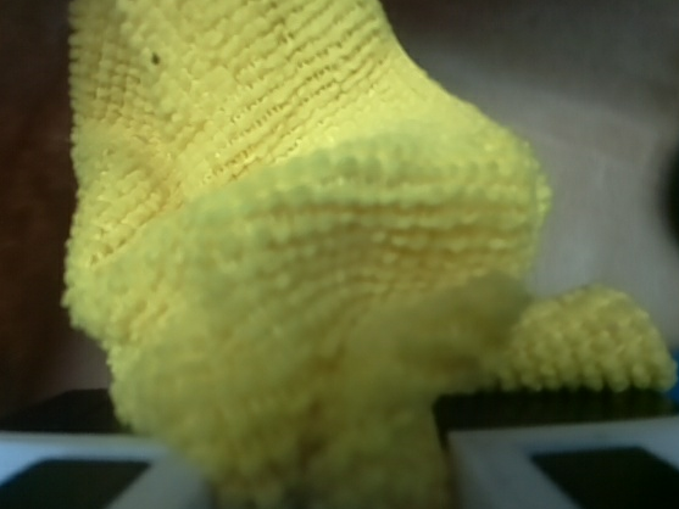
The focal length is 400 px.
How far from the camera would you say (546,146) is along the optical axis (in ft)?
0.322

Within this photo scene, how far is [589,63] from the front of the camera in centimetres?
9.2

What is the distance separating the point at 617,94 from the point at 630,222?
3.0cm

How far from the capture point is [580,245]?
0.310 ft

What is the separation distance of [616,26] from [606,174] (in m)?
0.033

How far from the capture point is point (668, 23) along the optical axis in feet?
0.262

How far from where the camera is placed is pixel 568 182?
0.316 feet

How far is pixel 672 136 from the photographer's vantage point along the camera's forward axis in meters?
0.091

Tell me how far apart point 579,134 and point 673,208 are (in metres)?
0.028

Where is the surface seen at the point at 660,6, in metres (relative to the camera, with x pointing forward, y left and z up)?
(0.079, -0.068, 0.053)

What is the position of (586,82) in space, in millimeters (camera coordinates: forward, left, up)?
(94, -59, 41)

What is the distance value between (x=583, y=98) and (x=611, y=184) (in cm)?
2.2

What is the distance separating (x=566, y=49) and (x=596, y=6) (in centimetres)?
1.1

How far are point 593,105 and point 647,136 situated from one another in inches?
0.58

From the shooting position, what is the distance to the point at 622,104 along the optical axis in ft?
0.306

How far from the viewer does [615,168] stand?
9.4 centimetres

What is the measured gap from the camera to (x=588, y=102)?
3.74 inches

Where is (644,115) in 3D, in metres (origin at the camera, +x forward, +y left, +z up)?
(0.092, -0.072, 0.033)
